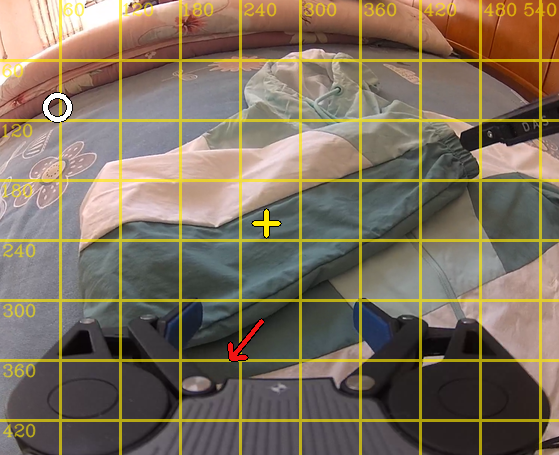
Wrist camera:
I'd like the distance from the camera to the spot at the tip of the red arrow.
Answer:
0.166 m.
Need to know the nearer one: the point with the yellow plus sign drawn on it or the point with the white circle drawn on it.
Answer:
The point with the yellow plus sign drawn on it.
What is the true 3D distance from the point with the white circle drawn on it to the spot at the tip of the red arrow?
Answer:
0.868 m.
